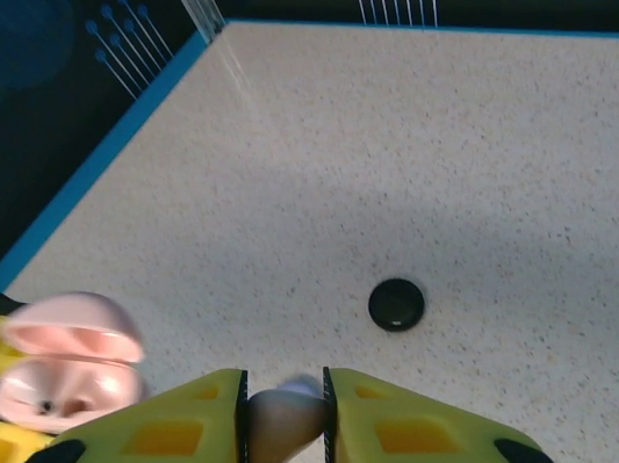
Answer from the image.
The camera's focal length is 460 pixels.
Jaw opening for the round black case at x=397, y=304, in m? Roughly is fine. 0.05m
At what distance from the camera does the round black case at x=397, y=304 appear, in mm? 398mm
